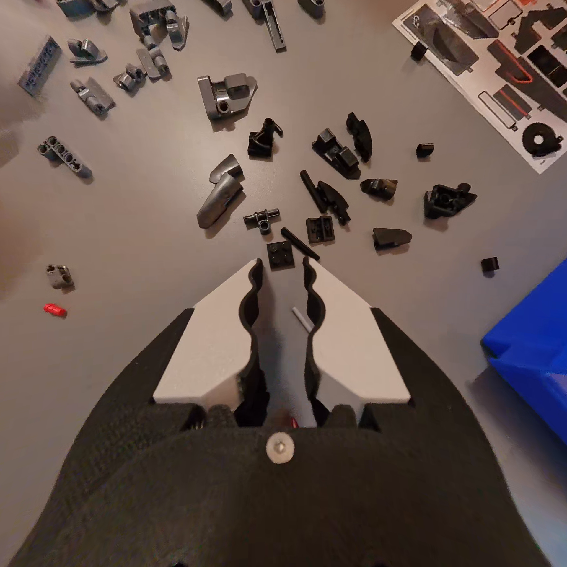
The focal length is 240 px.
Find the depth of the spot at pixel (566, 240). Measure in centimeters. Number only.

15.9

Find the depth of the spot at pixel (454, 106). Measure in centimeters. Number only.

16.8

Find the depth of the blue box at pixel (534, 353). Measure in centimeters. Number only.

11.1

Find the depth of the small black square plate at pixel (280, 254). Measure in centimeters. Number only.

15.6

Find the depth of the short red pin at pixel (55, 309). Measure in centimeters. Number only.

14.9

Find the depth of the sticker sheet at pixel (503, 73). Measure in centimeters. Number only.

17.0

